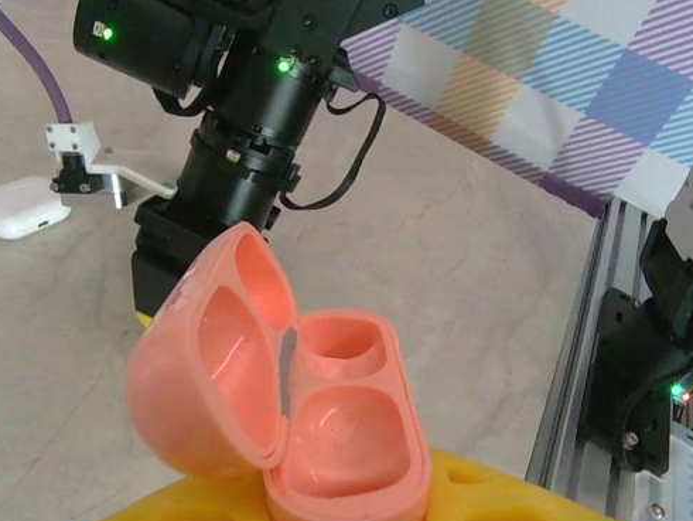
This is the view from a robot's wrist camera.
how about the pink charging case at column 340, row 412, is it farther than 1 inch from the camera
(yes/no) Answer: yes
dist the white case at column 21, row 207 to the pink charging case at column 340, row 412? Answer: 15.7 inches
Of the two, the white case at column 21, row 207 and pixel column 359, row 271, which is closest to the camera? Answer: the white case at column 21, row 207
